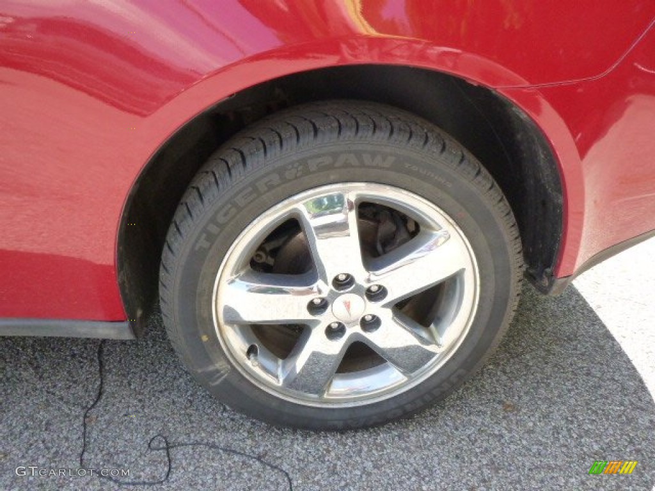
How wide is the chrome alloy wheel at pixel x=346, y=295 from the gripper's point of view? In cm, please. about 48.5cm
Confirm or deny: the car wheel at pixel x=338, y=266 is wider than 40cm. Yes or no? yes
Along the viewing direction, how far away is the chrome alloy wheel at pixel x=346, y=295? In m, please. about 1.769m
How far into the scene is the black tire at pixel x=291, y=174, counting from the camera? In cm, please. about 164.6cm
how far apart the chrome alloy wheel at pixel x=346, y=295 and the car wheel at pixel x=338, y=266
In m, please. about 0.062m
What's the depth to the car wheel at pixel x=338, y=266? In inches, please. about 68.4in
